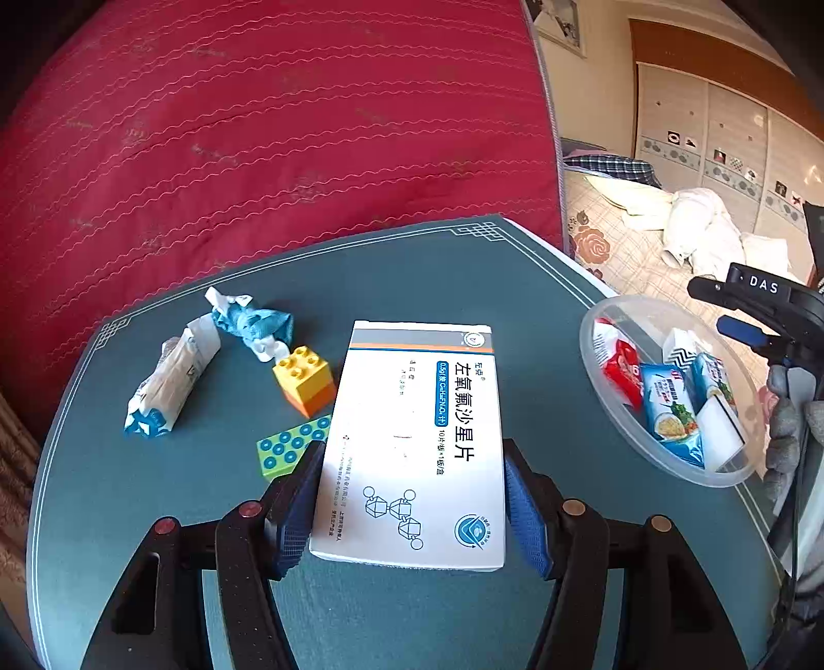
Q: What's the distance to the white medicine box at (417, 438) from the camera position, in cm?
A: 10.7 cm
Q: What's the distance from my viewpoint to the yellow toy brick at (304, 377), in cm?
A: 21.5 cm
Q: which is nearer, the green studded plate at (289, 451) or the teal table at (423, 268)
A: the green studded plate
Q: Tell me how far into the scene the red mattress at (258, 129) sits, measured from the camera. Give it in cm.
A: 40.4 cm
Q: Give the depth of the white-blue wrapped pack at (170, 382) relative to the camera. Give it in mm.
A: 216 mm
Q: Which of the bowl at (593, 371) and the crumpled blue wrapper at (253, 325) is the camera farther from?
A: the crumpled blue wrapper
